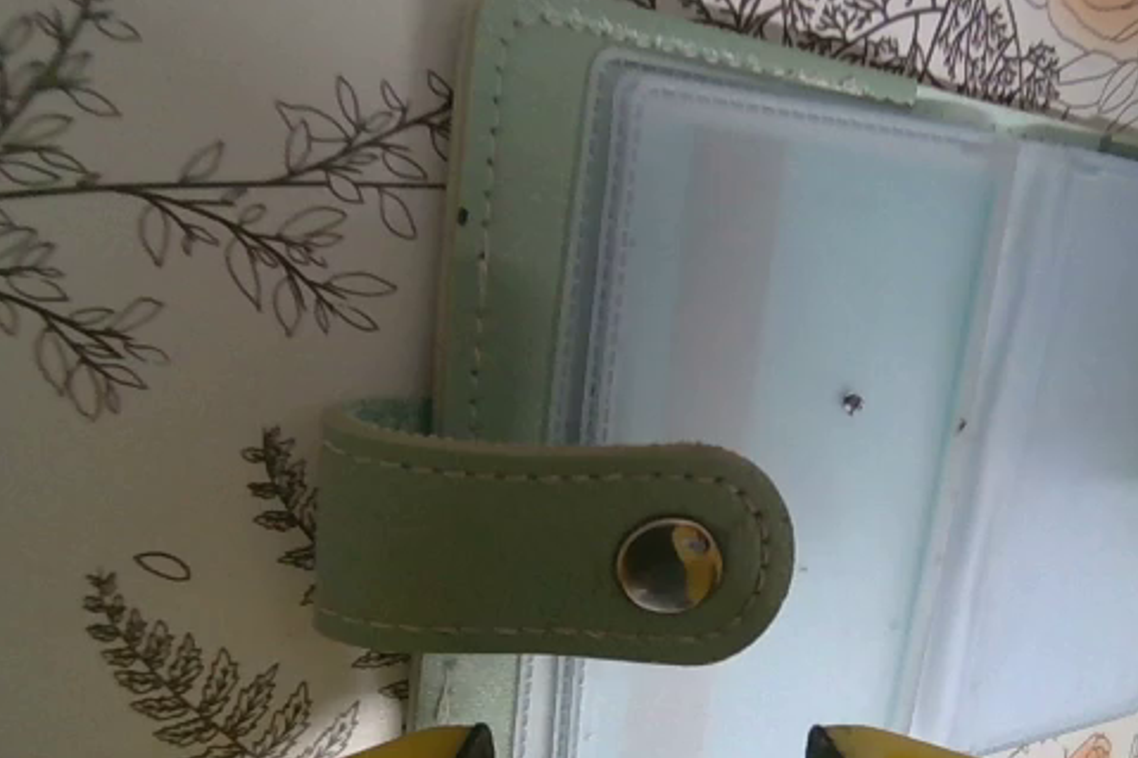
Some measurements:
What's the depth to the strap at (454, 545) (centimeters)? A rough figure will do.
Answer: 8cm
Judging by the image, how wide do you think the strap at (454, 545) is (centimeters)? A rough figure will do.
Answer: 2cm
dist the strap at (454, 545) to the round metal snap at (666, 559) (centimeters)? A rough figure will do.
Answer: 2cm
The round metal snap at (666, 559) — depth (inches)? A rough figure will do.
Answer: 3in
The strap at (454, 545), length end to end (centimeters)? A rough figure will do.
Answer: 4cm
